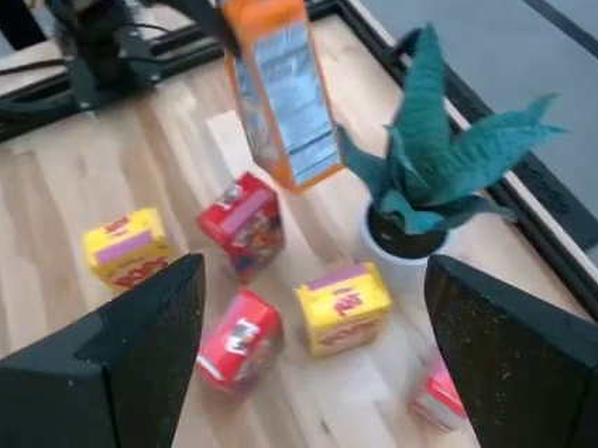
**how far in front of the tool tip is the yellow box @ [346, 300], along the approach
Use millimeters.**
226 mm

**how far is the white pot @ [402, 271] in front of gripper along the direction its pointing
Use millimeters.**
305 mm

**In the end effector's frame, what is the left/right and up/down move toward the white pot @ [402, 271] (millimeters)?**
115 mm to the right, 172 mm down

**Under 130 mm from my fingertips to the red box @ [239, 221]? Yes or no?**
No

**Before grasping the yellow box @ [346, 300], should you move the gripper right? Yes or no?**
Yes

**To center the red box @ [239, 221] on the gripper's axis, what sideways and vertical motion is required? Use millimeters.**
45 mm to the left, 113 mm down

